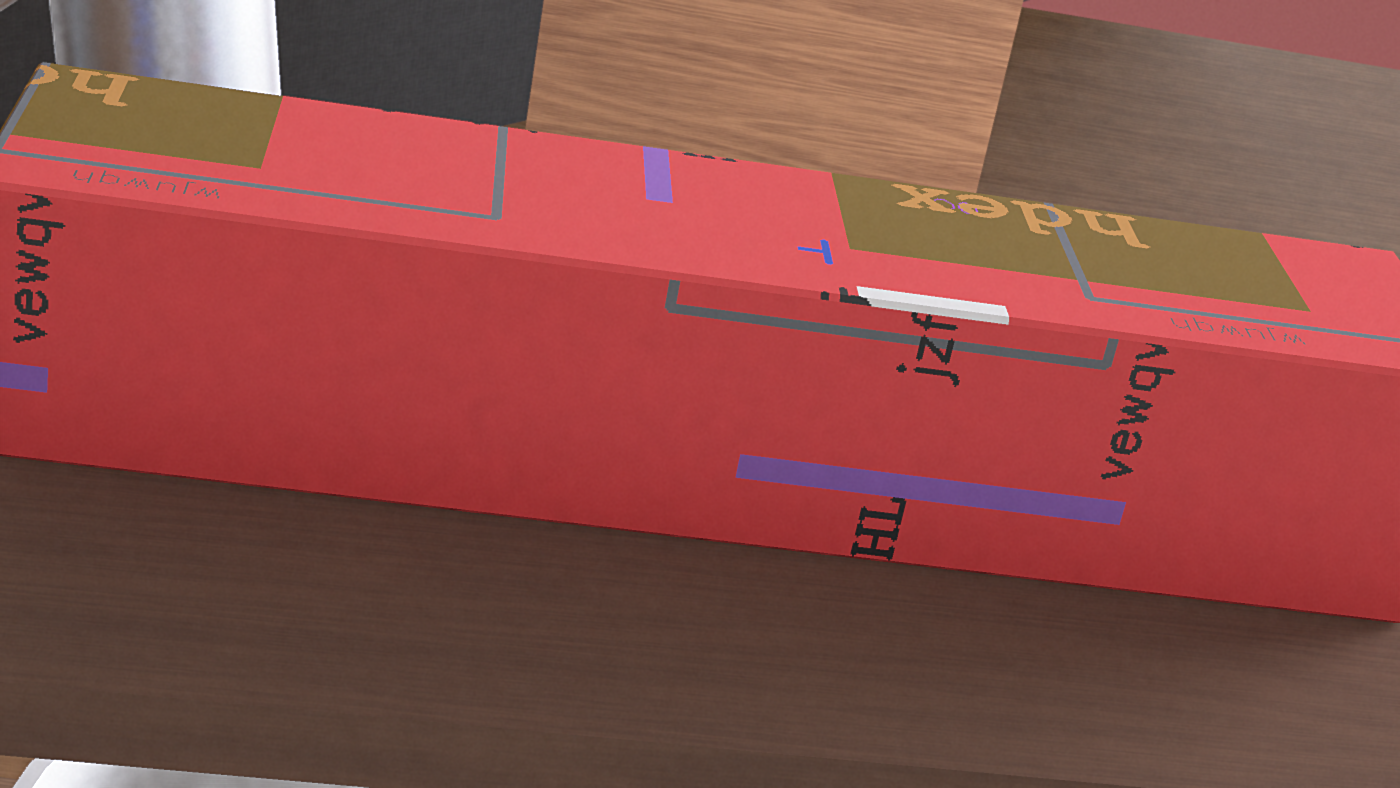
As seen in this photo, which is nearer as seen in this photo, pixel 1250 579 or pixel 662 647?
pixel 662 647

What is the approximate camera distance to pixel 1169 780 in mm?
294

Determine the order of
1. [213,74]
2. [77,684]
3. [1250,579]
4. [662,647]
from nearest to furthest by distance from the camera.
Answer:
[77,684] → [662,647] → [1250,579] → [213,74]

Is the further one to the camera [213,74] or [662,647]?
[213,74]

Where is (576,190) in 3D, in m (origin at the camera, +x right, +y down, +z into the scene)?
(-0.017, -0.029, 0.324)

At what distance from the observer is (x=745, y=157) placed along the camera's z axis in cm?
194.2

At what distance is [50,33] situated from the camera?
3194 millimetres

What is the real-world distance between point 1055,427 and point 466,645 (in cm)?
8.7

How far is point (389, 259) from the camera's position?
30.2 cm

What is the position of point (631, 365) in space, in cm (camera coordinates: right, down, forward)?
(-0.9, -0.4, 31.1)

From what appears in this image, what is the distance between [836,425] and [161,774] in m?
0.168

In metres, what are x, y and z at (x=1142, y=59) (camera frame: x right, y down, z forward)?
(0.948, -0.717, 4.934)

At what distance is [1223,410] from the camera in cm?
31.9

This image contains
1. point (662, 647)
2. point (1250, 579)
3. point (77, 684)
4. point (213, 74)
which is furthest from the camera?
point (213, 74)

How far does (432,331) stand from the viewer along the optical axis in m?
0.307

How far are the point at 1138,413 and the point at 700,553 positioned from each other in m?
0.064

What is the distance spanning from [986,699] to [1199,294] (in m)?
0.069

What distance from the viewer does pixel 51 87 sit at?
32.4 centimetres

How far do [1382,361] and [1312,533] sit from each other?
27 millimetres

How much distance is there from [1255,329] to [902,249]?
50 millimetres

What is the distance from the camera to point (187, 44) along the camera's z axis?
2.040 feet

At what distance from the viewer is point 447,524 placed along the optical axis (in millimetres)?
318
